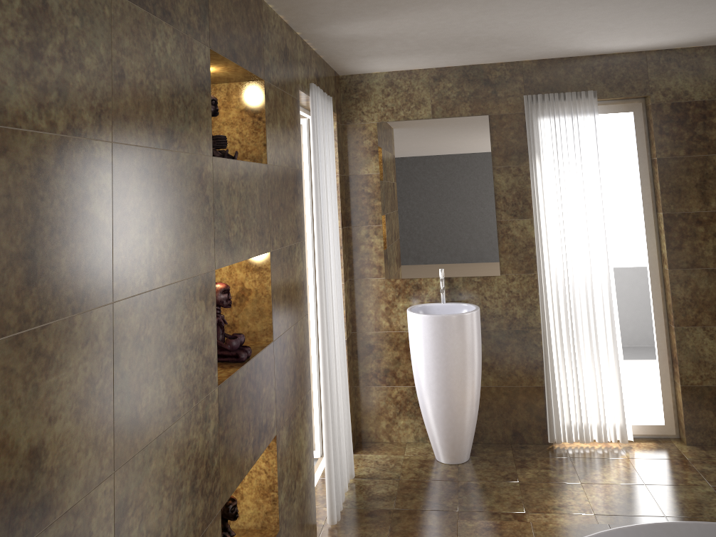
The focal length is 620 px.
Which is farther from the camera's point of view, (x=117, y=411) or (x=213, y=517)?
(x=213, y=517)

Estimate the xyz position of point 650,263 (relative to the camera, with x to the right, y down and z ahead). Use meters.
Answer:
(1.92, -0.04, 4.14)

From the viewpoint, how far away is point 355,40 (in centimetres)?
323

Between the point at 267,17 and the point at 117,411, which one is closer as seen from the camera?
the point at 117,411

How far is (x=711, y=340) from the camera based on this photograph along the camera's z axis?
4.05m

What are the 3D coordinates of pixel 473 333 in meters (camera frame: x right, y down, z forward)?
(0.70, 0.38, 3.91)

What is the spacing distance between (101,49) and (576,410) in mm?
3735

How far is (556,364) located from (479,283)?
68 centimetres

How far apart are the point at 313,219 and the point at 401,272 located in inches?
27.6

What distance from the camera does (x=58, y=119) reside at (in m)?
1.18

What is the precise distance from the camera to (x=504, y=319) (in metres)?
4.23

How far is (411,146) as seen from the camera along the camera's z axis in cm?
418

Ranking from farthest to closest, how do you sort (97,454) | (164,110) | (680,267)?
1. (680,267)
2. (164,110)
3. (97,454)

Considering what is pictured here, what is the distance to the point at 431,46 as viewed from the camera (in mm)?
3465

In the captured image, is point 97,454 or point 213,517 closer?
point 97,454

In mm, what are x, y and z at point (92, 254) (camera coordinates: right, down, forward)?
(-561, -30, 1328)

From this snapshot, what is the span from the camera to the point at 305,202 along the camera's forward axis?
4.09m

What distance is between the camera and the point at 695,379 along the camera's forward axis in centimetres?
409

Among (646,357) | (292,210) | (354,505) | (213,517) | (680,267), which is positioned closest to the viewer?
(213,517)

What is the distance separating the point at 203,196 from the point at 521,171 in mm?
2736

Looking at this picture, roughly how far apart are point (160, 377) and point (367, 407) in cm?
292

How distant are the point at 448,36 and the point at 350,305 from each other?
1.97 metres

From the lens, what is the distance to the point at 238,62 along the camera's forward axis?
218cm
